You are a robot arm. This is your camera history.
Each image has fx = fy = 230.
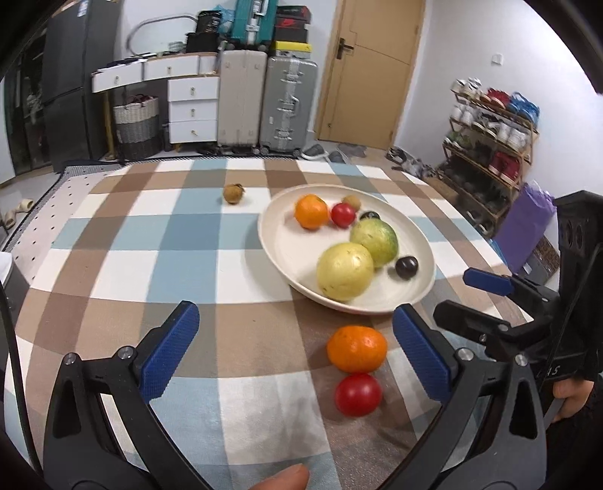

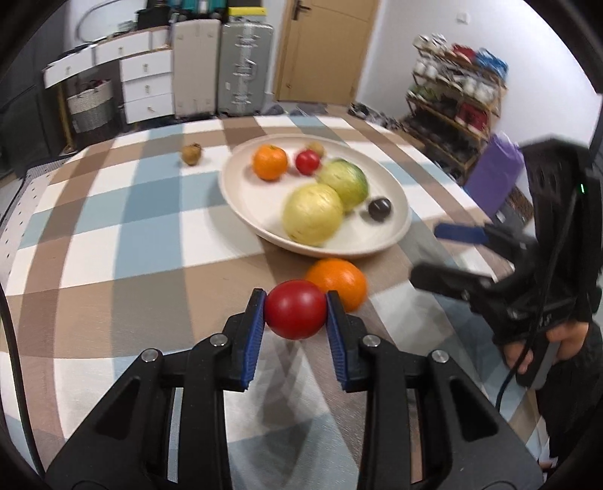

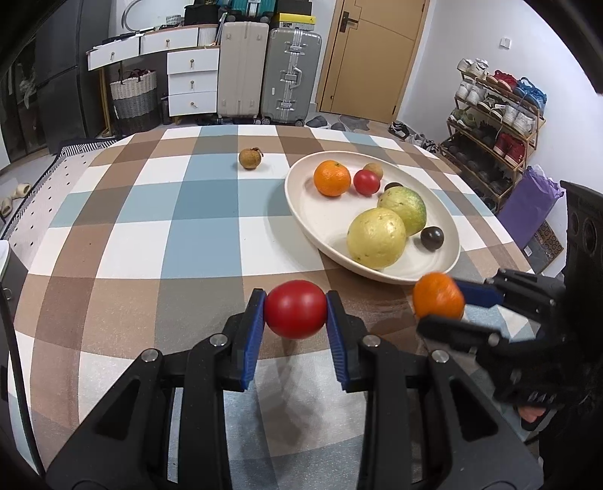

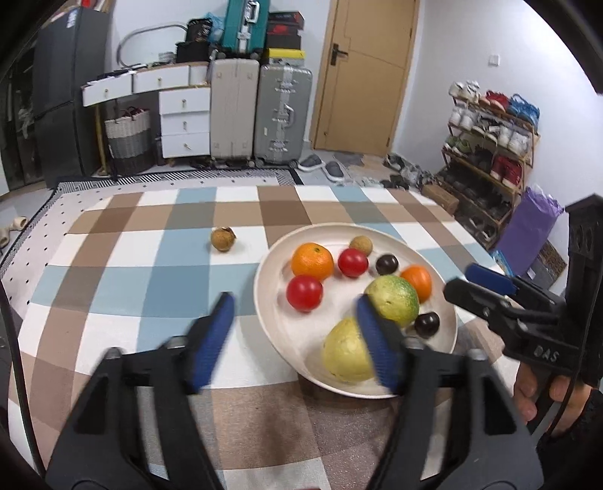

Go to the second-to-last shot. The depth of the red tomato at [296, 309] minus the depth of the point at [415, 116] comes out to -1.775 m.
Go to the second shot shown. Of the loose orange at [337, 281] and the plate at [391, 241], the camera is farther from the plate.
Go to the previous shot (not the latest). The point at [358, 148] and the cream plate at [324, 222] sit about 0.220 m from each other.
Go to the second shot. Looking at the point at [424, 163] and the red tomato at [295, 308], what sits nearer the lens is the red tomato at [295, 308].
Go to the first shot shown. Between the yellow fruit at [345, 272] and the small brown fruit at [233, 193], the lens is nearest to the yellow fruit.
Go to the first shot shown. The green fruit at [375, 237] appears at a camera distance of 0.205 m.
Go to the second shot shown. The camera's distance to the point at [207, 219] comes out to 0.202 m.
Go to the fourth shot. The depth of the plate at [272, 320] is 0.174 m.
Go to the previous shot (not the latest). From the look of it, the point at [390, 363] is 0.065 m from the camera.
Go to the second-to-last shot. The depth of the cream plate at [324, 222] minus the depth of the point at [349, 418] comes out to 0.113 m.
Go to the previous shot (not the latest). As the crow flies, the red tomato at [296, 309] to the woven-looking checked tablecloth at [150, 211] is 0.184 m.
